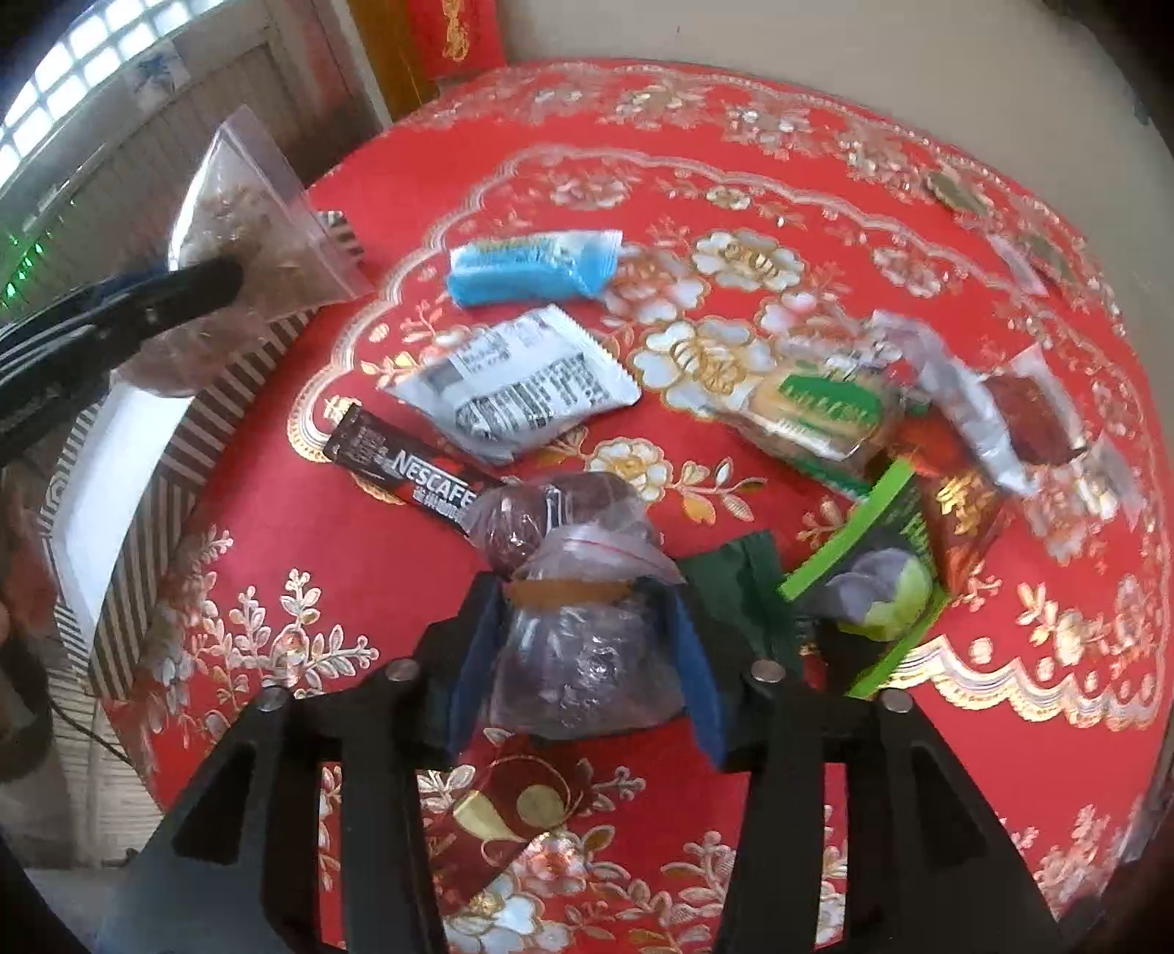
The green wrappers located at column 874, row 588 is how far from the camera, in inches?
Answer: 4.1 inches
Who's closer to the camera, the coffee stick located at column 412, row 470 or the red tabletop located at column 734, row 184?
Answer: The coffee stick
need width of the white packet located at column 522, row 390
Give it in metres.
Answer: 0.071 metres
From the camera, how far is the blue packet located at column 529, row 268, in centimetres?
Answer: 18.4 centimetres
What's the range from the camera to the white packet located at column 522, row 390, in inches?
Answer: 6.2 inches
